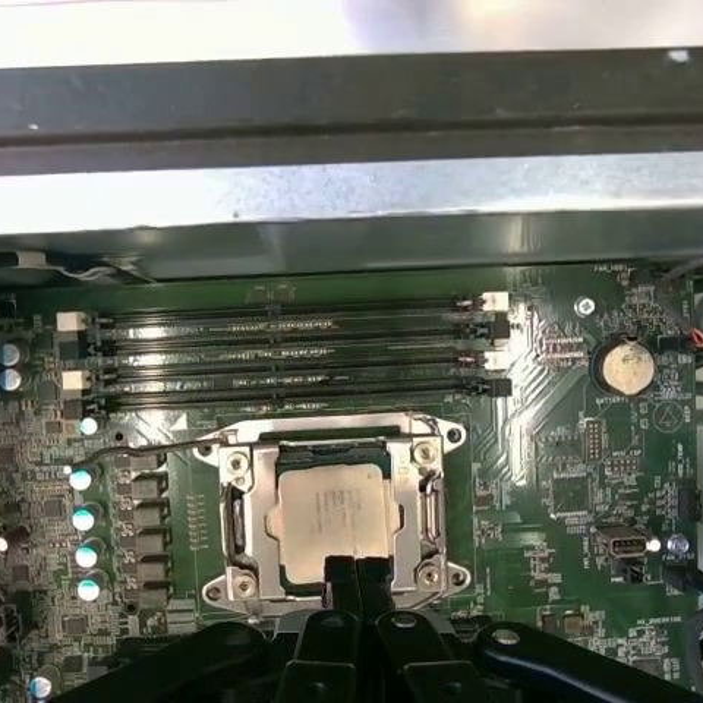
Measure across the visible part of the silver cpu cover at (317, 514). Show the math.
Actual size ≈ 8.2 cm
Edges: (222, 520), (443, 508)
Size in the image = sqrt((443 - 222)^2 + (520 - 508)^2) = 221 px
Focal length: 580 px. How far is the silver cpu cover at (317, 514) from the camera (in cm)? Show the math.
Depth = focal length * actual size / size in the image = 580 * 8.2 / 221 = 21.5 cm
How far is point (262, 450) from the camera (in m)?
0.212
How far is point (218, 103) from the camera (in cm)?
6.6
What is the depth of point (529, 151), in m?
0.069
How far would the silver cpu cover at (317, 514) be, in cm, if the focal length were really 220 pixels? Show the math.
Depth = focal length * actual size / size in the image = 220 * 8.2 / 221 = 8.2 cm
